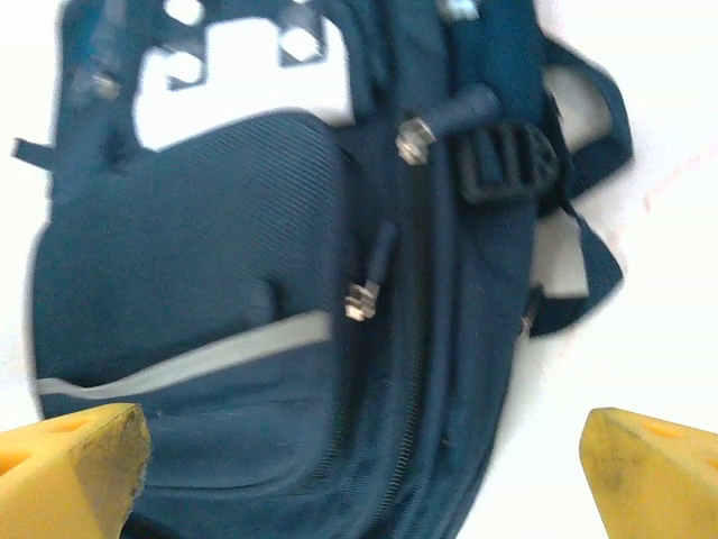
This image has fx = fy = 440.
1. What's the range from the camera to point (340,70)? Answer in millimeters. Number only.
199
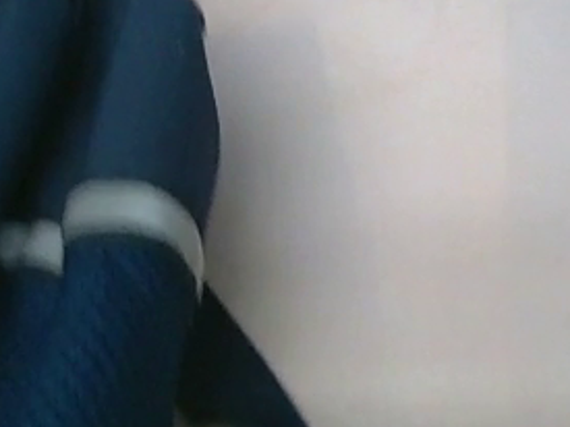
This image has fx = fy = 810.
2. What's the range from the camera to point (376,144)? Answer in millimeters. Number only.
264
